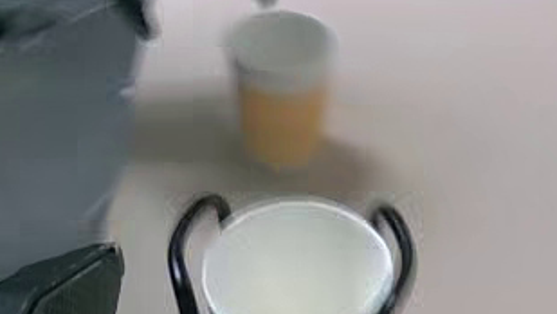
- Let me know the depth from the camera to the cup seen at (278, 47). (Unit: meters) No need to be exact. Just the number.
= 0.43
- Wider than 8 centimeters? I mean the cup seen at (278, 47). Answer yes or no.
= no
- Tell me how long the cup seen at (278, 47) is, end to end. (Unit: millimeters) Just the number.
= 99
